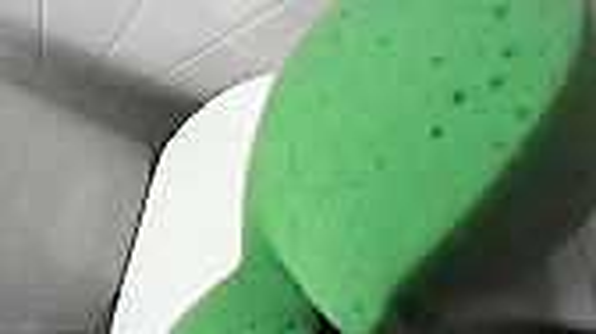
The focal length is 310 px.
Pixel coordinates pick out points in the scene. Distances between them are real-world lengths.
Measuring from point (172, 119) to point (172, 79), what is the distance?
26.7 centimetres

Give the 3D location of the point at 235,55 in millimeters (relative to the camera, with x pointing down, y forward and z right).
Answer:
(-129, 348, -60)

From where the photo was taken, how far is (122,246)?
514mm

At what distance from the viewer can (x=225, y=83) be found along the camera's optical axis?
44.2 centimetres

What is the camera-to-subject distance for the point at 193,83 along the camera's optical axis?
0.475m

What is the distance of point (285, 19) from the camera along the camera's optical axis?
261 mm

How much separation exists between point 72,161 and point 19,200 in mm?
85

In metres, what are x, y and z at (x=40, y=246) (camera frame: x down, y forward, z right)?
(0.112, 0.446, -0.361)

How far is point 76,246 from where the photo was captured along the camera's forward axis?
47.5 centimetres

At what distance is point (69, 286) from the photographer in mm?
477

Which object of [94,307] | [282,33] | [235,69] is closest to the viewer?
[282,33]

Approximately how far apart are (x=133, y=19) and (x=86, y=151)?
0.266 meters

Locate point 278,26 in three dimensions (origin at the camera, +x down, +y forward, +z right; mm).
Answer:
(-127, 274, -10)

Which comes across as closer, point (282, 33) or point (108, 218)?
point (282, 33)

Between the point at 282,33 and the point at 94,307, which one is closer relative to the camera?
the point at 282,33

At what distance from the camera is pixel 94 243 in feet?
1.610

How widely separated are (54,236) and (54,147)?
13.3cm

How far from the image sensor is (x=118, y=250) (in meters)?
0.510

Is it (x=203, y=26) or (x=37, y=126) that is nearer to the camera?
(x=203, y=26)

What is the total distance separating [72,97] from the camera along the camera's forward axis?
0.622 meters

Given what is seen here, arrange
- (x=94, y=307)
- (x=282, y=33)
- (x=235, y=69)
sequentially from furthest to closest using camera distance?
(x=94, y=307) → (x=235, y=69) → (x=282, y=33)

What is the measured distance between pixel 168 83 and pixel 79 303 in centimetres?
38.3

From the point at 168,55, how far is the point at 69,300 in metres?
0.410
